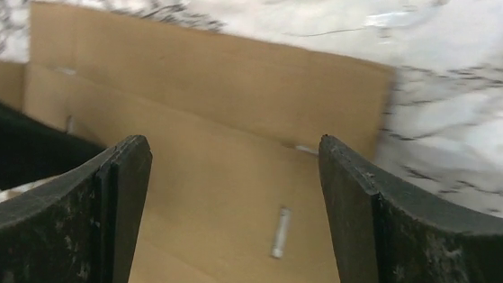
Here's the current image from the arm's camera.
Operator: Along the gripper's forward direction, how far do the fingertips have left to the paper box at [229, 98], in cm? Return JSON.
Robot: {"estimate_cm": 5.2}
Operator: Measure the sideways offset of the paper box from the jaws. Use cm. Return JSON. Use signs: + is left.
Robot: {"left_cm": 0.4}
